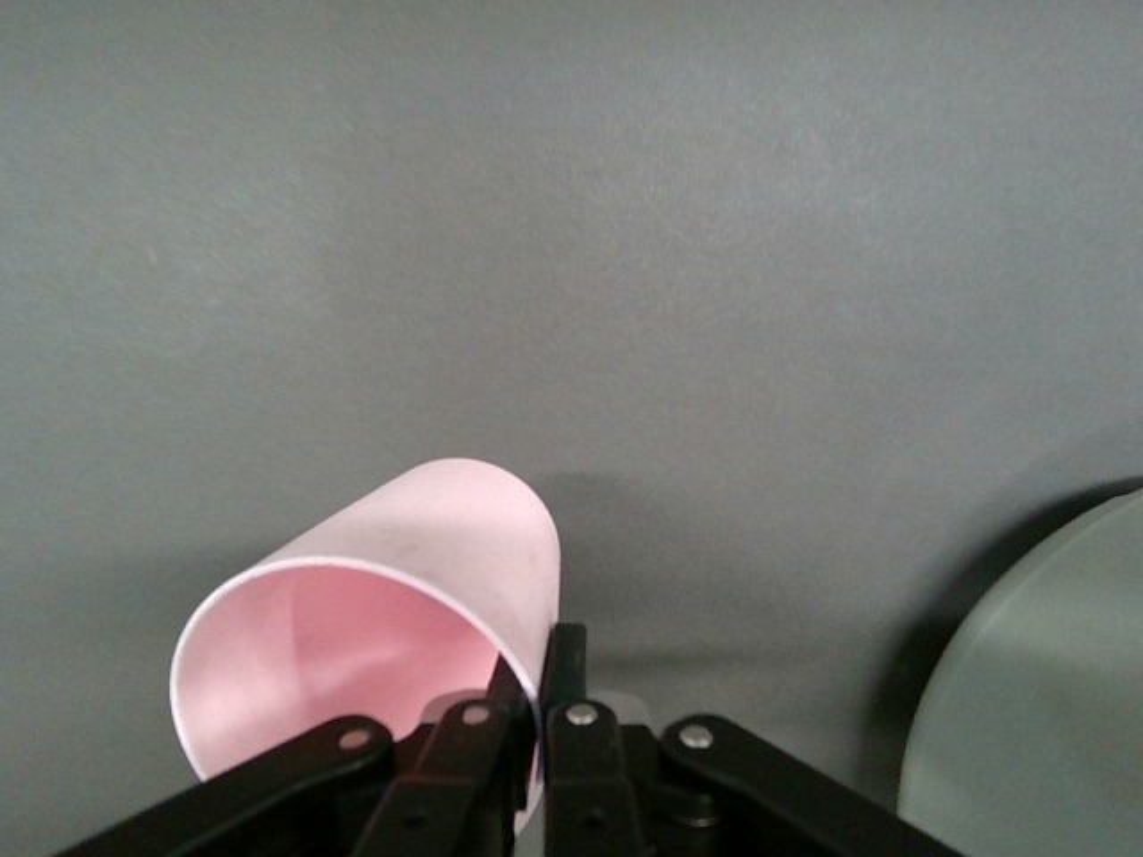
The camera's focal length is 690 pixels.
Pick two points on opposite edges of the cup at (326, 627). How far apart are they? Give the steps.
Real size ≈ 10.2 cm
Endpoints: (170, 676), (559, 555)
Size in the image = √((559 − 170)² + (676 − 555)²) = 407 px
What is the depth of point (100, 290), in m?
0.244
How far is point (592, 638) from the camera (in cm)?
25.4
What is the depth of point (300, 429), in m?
0.248
